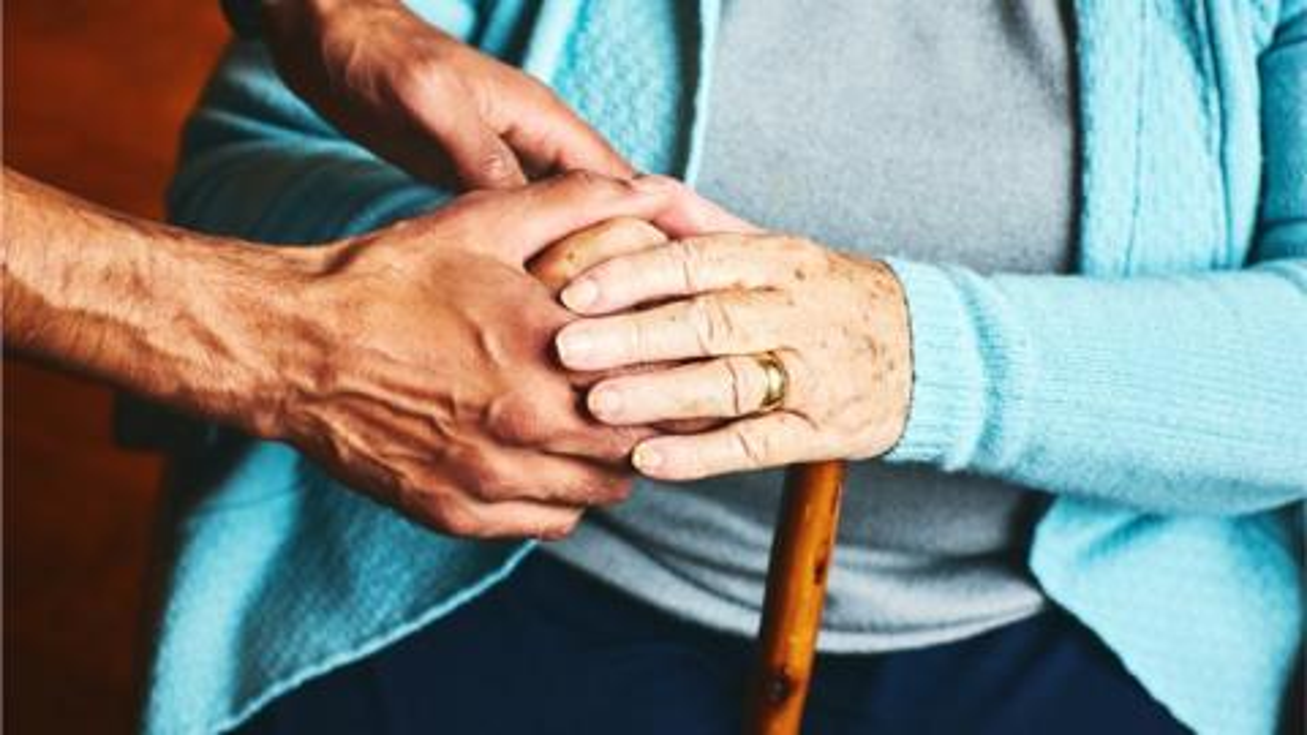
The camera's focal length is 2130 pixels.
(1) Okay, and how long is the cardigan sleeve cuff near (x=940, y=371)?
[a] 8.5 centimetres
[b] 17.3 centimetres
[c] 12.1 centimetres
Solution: a
